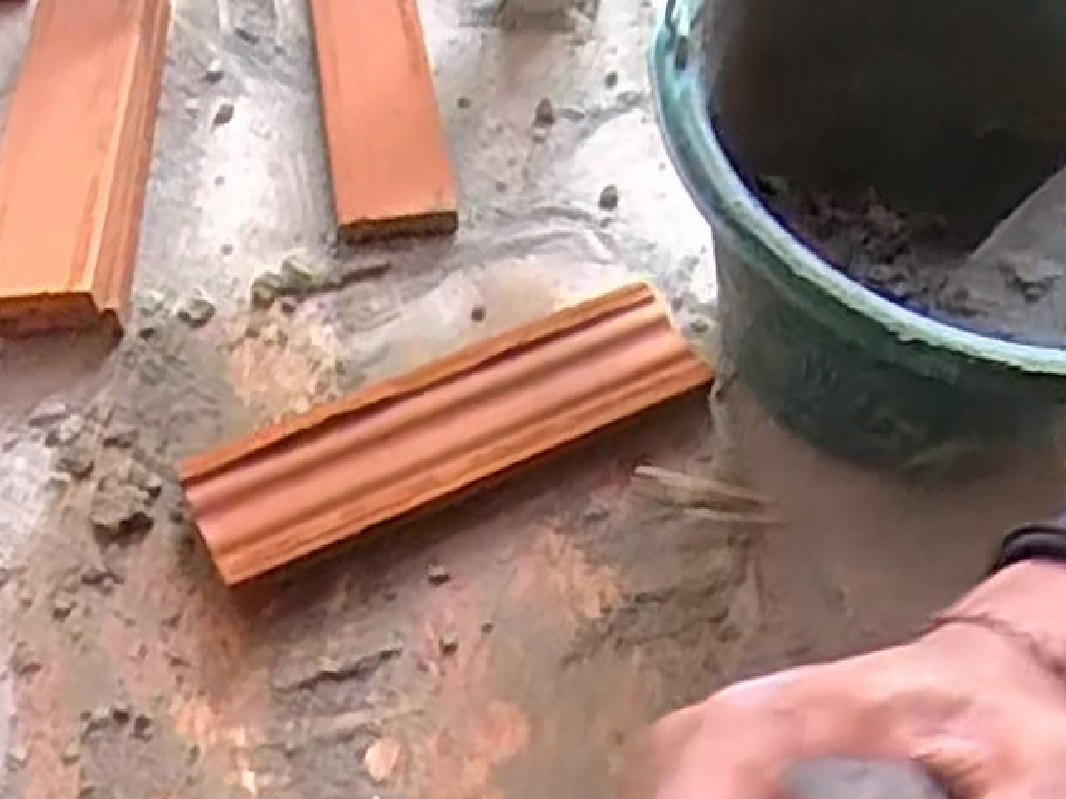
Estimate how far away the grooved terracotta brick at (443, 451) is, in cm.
56.4
